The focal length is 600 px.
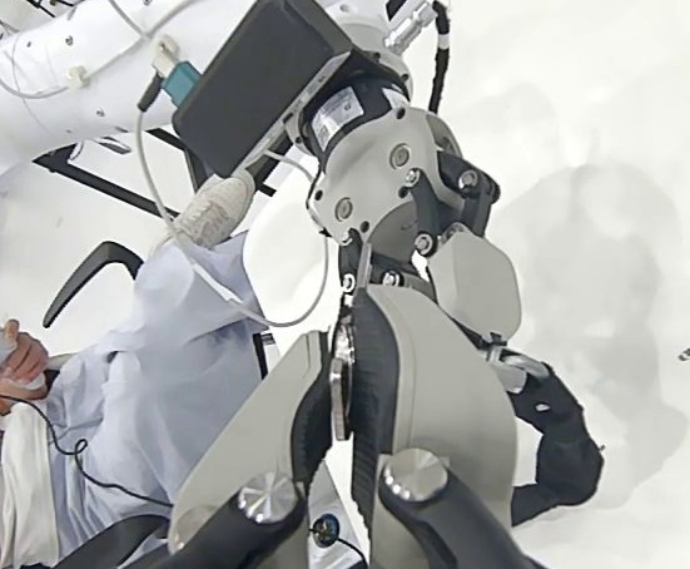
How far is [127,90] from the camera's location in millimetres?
376

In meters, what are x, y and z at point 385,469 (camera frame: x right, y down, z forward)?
(0.005, 0.027, 0.084)

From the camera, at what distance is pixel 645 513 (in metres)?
0.347

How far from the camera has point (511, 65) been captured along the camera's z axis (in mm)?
546

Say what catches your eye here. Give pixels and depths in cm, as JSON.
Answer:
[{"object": "key", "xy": [342, 375], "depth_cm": 11.3}]

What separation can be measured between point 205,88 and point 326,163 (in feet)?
0.328

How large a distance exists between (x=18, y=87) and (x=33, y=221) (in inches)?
147.31

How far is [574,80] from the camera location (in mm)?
491

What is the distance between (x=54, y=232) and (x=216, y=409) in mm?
3019

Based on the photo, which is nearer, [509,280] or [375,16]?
[509,280]

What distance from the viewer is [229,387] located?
2.383 ft

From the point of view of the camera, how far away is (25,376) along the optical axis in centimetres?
99.2

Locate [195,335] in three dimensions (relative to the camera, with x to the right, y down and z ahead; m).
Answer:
(-0.181, 0.060, 0.705)

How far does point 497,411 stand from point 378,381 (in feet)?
0.069

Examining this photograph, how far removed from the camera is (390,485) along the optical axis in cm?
8.2

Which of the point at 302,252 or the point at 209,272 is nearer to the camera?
the point at 302,252

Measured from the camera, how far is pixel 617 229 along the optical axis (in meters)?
0.422

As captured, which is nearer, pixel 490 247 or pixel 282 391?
pixel 282 391
